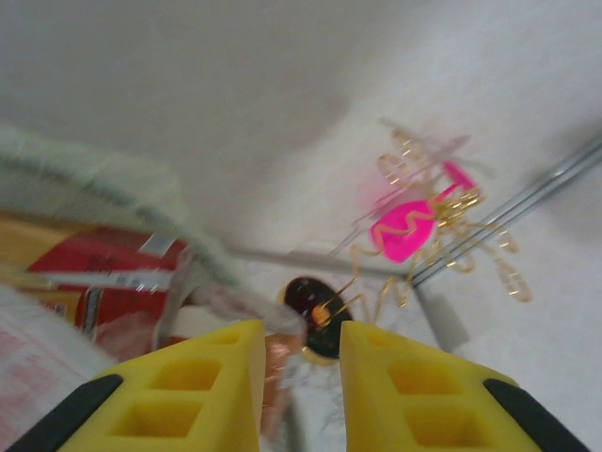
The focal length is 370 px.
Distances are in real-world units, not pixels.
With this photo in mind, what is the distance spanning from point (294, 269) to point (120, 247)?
0.523 meters

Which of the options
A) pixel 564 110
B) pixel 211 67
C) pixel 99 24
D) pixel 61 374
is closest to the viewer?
pixel 61 374

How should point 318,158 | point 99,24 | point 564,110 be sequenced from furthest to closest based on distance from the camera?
point 564,110 > point 318,158 > point 99,24

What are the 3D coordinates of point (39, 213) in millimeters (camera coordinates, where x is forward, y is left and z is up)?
(172, 123, 5)

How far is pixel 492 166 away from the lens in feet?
2.093

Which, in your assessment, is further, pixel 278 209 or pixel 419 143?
pixel 278 209

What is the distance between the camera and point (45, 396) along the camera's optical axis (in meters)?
0.095

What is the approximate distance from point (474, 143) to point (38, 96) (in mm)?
568

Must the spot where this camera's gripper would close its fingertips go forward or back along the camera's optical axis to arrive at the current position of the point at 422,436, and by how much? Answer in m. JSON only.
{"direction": "back", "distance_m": 0.038}

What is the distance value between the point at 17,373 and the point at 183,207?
125 mm

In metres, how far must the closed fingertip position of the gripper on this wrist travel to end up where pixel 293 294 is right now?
0.520

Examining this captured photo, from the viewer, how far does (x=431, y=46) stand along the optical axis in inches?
16.04

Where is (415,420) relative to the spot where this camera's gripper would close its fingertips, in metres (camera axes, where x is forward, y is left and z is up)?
(-0.039, -0.017, 0.000)

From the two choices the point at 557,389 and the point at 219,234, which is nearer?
the point at 219,234

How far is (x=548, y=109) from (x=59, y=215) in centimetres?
64.1

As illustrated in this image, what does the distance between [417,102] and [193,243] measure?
0.378 meters

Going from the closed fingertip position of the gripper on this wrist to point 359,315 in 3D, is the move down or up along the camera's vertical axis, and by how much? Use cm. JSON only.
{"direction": "down", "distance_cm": 14.6}

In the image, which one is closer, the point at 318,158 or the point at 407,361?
the point at 407,361

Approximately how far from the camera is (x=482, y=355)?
785 mm

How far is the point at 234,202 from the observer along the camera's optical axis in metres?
0.538

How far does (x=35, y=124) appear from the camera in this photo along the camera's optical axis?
1.193 feet

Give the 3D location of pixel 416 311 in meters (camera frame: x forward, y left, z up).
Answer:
(0.834, -0.264, -0.197)

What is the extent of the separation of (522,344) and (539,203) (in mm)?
284

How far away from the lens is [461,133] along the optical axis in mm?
545

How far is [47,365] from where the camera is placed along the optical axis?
99mm

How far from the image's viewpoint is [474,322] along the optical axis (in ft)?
2.657

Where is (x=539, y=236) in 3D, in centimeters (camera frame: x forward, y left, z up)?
(73.6, -48.3, -2.5)
